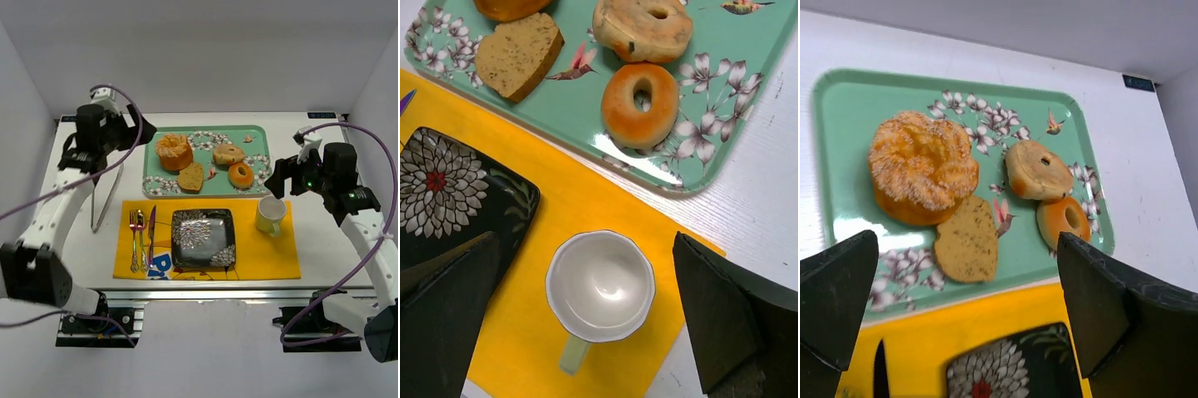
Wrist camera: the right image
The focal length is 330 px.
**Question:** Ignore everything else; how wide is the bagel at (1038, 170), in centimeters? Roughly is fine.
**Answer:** Best guess: 11 cm.

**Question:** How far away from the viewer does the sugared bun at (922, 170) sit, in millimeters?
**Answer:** I'd say 351 mm.

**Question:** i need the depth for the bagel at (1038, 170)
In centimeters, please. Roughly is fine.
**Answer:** Roughly 45 cm.

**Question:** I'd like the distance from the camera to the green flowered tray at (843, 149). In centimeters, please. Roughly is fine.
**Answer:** Looks like 40 cm.

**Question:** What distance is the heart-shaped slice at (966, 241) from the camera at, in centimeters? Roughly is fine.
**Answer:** It's 42 cm away.

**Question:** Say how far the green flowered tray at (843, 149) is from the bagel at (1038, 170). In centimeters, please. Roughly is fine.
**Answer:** ~26 cm

